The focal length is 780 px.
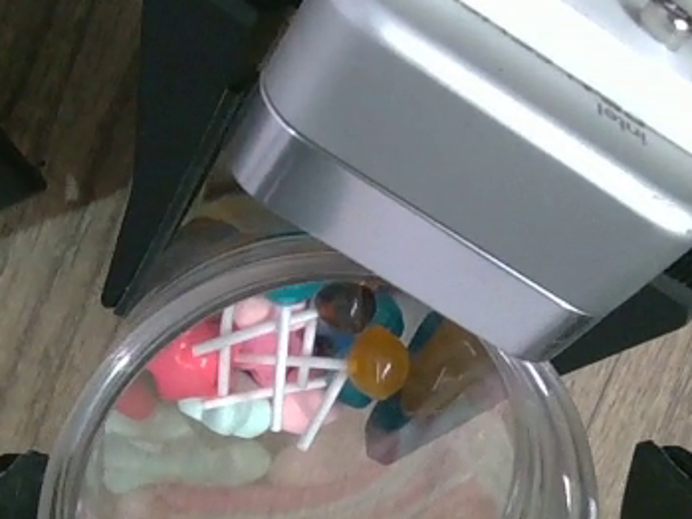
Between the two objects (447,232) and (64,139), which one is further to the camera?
(64,139)

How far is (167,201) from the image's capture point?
0.143 metres

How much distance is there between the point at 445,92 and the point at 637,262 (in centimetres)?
2.3

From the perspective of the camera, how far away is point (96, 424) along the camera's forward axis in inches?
3.56

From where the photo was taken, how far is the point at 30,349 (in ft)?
0.668

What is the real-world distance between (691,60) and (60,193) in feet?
0.540

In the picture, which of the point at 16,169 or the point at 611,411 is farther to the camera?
the point at 611,411

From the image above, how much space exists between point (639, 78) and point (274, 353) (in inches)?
4.74

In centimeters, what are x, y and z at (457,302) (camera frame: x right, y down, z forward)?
(1.1, 0.4, 7.6)

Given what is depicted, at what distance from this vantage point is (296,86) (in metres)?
0.065

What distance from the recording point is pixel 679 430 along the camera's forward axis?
9.41 inches

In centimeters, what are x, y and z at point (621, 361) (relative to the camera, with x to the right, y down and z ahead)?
(8.2, 3.0, 23.2)

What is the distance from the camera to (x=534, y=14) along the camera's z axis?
0.214ft

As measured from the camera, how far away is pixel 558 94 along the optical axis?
0.215 ft

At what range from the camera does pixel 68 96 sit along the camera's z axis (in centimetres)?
19.4

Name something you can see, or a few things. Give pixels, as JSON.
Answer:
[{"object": "jar", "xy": [312, 504]}]

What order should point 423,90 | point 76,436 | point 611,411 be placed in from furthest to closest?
1. point 611,411
2. point 76,436
3. point 423,90
